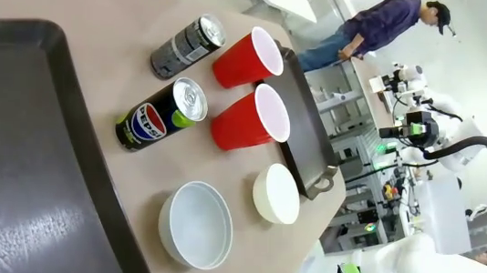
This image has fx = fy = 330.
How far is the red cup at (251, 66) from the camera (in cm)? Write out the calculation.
Actual size: about 8.2 cm
Opposite edges: (233, 46), (262, 79)
Size in the image = sqrt((262 - 233)^2 + (79 - 46)^2) = 44 px
Distance = focal length * actual size / size in the image = 330 * 8.2 / 44 = 61.5 cm
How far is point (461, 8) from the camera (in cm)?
340.6
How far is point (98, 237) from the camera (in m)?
0.349
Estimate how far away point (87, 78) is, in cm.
38.5
